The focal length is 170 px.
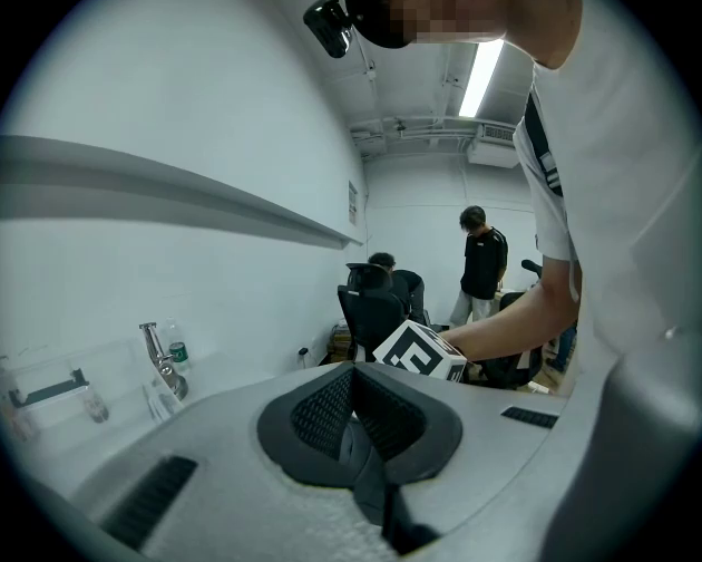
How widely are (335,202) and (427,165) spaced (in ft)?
6.11

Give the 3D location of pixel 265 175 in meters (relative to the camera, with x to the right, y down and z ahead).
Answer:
(-0.425, -0.528, 0.717)

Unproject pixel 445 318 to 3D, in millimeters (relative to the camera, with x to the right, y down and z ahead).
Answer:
(1560, 618, 2561)

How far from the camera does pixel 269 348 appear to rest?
97.3 cm

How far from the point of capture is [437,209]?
7.713 ft

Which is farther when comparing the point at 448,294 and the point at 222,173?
the point at 448,294

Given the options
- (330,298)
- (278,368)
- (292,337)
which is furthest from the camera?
(330,298)

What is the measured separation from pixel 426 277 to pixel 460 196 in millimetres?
1403

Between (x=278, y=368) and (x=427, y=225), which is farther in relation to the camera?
(x=427, y=225)

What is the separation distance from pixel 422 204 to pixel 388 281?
211.7cm

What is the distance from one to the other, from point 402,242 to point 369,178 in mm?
1185

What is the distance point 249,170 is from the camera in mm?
616

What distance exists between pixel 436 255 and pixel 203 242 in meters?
2.73

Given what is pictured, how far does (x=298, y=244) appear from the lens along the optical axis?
1236 millimetres

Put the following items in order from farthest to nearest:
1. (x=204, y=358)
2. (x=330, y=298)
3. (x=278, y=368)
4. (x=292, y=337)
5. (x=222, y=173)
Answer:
1. (x=330, y=298)
2. (x=292, y=337)
3. (x=278, y=368)
4. (x=204, y=358)
5. (x=222, y=173)

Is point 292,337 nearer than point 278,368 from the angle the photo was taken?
No

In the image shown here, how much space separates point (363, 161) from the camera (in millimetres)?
2441

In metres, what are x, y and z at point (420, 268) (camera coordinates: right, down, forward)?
(1.095, -0.204, 2.549)

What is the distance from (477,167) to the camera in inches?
81.15

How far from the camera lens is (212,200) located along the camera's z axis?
0.59 meters

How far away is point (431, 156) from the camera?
221.3cm

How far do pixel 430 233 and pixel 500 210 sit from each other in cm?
129.4

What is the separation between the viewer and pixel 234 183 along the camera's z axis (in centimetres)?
55.8
